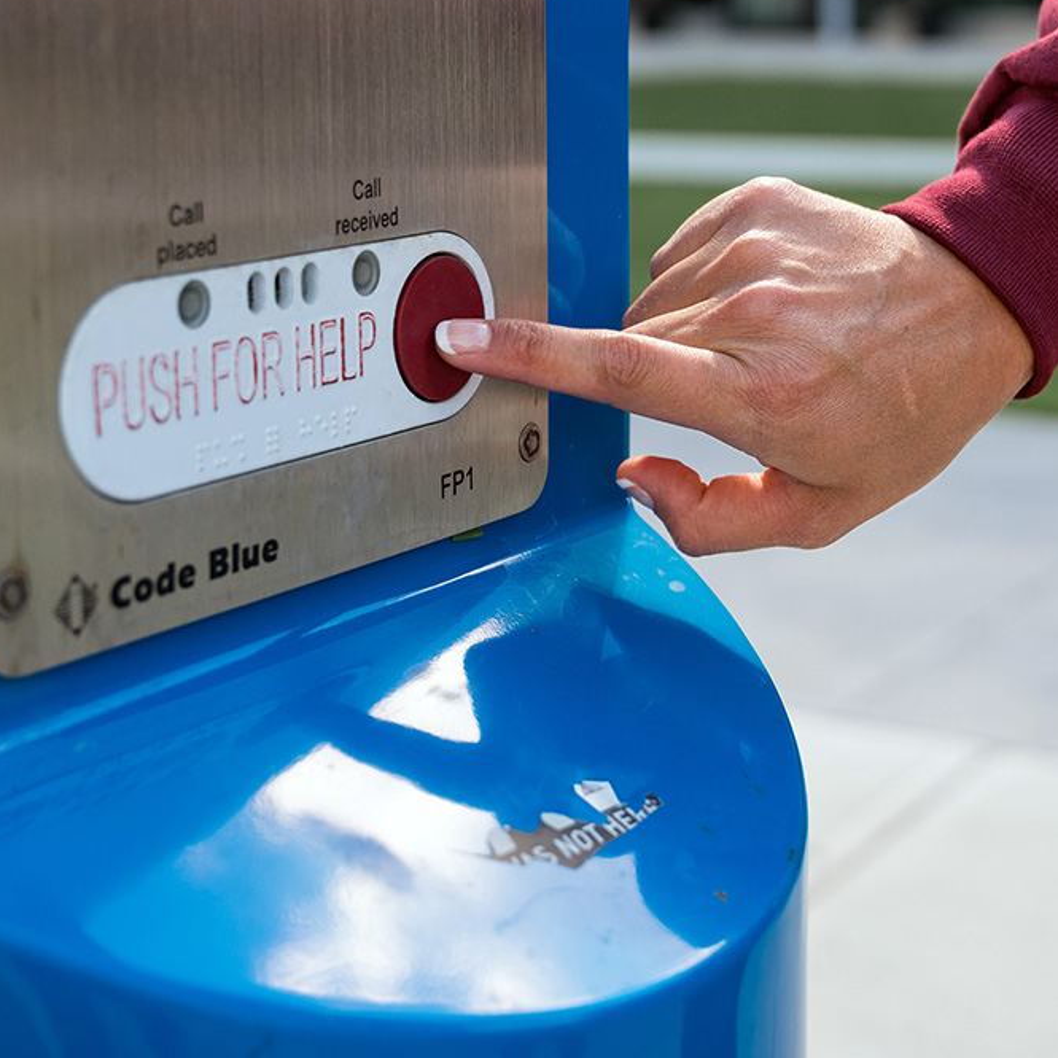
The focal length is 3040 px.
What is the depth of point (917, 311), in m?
0.891
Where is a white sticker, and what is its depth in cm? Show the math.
Location: (247, 366)
Opposite edges: (64, 423), (492, 290)
Size in the image = √((492 − 64)² + (423 − 290)²) = 448 px
Physical size ≈ 11.6 cm
Depth = focal length × physical size / size in the image = 3040 × 11.6 / 448 = 78.7 cm
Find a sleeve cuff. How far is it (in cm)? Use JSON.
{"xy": [1047, 217], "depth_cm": 90.5}
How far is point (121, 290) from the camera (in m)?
0.753
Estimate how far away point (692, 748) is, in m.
0.808
